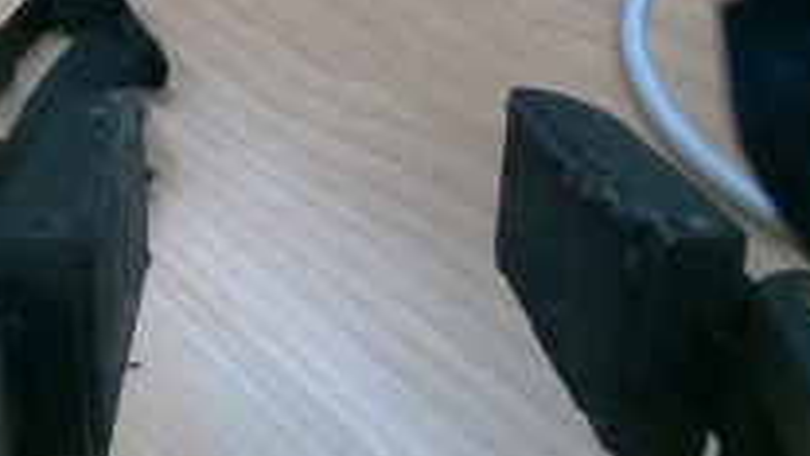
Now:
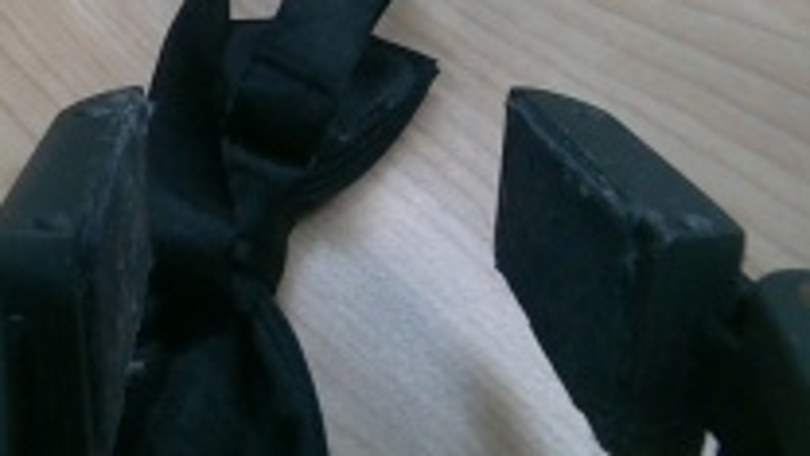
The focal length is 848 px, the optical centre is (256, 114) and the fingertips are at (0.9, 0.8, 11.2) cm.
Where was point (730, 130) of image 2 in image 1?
[370, 209]
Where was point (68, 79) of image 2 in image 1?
out of view
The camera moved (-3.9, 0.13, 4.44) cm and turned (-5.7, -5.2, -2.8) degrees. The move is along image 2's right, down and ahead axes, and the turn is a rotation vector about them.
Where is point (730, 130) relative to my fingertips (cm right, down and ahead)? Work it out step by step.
In image 1: (370, 209)
Lens distortion: small
With the camera's turn undone = (370, 209) rotated by (5.7, 5.2, 2.8) degrees = (446, 132)
Parallax in x = 446 - 730 = -284 px
Pixels from centre = 446 - 256 = 190 px
Depth = (focal length × move right - pixels from centre × move ahead) / parallax = (848 × (-3.9) - 190 × 4.44) / (-284) = (-3307.2 - 843.6) / (-284) = -4150.8 / (-284) = 14.6 cm
Right of the camera = (x - centre x) × depth / focal length = (730 - 256) × 14.6 / 848 = 8.2 cm
Down from the camera = (y - centre y) × depth / focal length = (130 - 114) × 14.6 / 848 = 0.3 cm
Offset = (right, down, depth) - fingertips = (8.2, 0.3, 14.6) - (0.9, 0.8, 11.2) = (7.3, -0.5, 3.4) cm
Between the fingers? no
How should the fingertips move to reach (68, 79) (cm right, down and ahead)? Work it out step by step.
In image 1: out of view, so can't triangulate
Depth by eye ≈ 17.4 cm
Right of the camera = (x - centre x) × depth / focal length = (68 - 256) × 17.4 / 848 = -3.9 cm
Down from the camera = (y - centre y) × depth / focal length = (79 - 114) × 17.4 / 848 = -0.7 cm
Offset = (right, down, depth) - fingertips = (-3.9, -0.7, 17.4) - (0.9, 0.8, 11.2) = (-4.8, -1.5, 6.2) cm
Between the fingers? no
